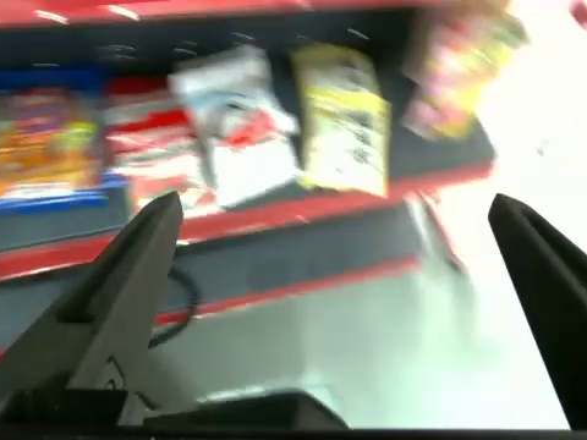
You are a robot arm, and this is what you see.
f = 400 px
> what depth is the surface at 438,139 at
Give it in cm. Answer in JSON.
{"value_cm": 72.8}
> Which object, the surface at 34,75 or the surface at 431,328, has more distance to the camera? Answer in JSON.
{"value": "surface at 431,328"}
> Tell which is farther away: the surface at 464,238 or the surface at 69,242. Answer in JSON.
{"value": "surface at 464,238"}
